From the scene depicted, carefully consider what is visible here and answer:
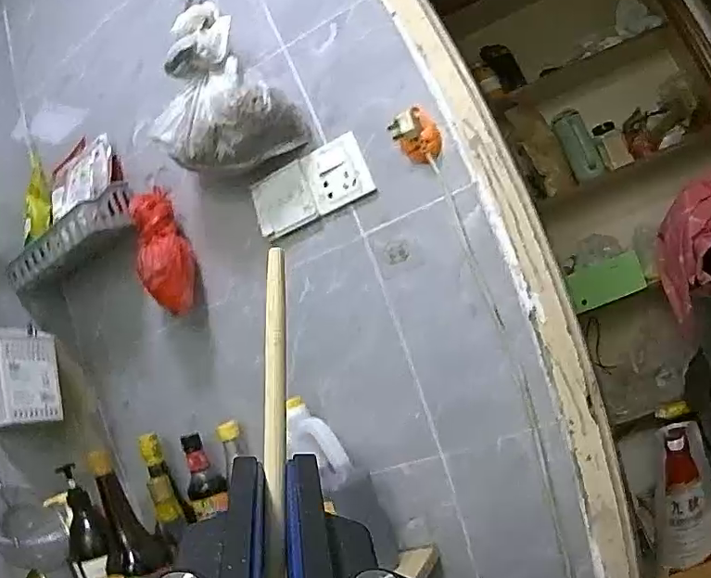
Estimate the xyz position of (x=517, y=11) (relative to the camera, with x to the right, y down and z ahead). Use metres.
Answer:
(0.647, -1.045, 1.928)

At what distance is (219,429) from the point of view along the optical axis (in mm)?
784

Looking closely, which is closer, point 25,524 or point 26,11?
point 25,524

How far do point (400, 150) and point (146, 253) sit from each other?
0.383 metres

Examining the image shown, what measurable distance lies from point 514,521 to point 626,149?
1.522m

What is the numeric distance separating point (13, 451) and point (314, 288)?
536 mm

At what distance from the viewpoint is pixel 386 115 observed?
0.712m

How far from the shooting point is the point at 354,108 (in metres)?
0.727

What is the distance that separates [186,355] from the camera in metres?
0.851

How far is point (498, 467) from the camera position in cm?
67.2

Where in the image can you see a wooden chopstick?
(275, 353)

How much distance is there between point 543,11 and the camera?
1.886 metres

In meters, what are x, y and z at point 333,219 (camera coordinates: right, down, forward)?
(-0.028, -0.091, 0.746)

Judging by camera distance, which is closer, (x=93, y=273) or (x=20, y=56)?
(x=93, y=273)

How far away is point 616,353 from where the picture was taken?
1.799 metres

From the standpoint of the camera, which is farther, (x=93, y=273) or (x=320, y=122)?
(x=93, y=273)

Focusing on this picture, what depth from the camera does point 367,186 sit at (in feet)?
2.363

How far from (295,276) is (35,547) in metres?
0.567
